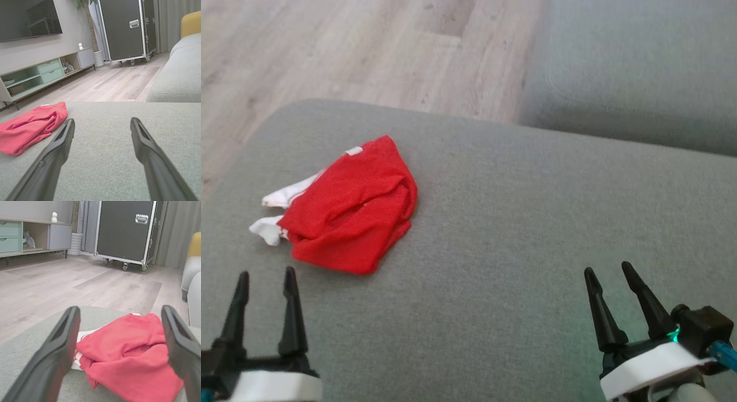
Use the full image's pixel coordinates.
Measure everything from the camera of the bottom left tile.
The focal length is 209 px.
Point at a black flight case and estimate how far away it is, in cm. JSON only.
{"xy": [129, 214], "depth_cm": 255.0}
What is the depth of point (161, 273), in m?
2.988
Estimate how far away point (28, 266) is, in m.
2.285
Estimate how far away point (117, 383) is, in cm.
22.6
